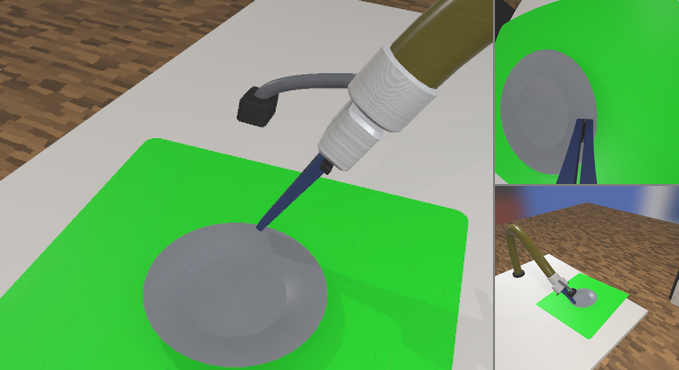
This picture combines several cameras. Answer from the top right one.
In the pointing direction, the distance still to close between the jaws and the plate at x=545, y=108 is 0.034 m.
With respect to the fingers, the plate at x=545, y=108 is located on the left.
